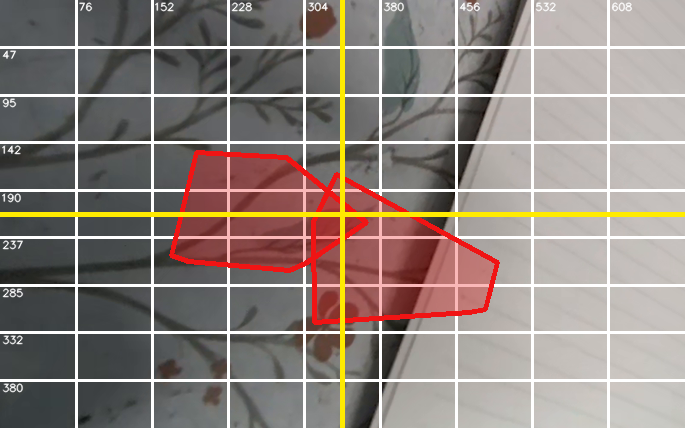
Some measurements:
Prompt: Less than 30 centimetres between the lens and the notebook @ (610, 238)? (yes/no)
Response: yes

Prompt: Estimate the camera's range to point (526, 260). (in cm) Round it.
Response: 16 centimetres, roughly.

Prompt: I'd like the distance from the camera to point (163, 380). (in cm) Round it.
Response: 13 centimetres.

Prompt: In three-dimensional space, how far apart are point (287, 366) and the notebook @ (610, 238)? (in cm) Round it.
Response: They're about 11 centimetres apart.

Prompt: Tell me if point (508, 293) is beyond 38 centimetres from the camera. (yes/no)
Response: no

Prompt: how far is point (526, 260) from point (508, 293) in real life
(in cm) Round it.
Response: About 1 centimetre apart.

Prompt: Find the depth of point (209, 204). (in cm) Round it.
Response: Its depth is about 13 centimetres.

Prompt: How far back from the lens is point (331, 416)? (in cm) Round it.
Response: It's 15 centimetres away.

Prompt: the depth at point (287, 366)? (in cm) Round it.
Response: The depth is 14 centimetres.

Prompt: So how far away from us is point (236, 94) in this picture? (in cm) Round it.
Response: The depth is 13 centimetres.

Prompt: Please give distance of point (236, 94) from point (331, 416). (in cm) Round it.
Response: 7 centimetres

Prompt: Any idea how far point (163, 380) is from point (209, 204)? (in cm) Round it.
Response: It comes to 3 centimetres.

